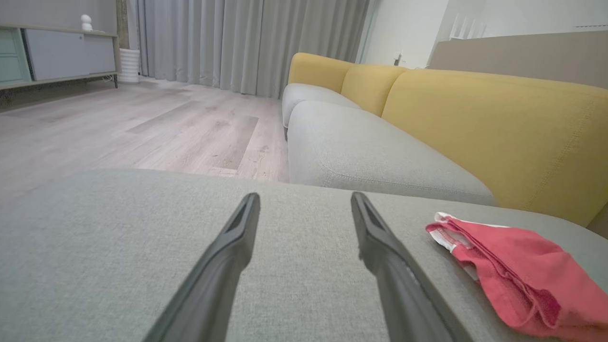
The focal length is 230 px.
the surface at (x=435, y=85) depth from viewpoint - 111.9 centimeters
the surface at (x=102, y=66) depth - 206.4 centimeters
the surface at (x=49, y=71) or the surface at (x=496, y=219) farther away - the surface at (x=49, y=71)
